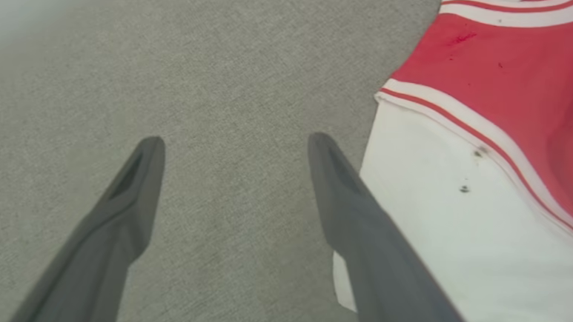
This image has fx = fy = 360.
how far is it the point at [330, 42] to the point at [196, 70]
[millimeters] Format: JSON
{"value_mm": 106}

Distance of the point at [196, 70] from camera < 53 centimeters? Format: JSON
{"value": true}

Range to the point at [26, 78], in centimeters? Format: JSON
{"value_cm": 31.0}

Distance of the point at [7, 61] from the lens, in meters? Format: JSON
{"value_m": 0.327}

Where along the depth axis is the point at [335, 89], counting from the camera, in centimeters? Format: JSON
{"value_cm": 25.5}

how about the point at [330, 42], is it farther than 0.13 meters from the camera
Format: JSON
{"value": true}

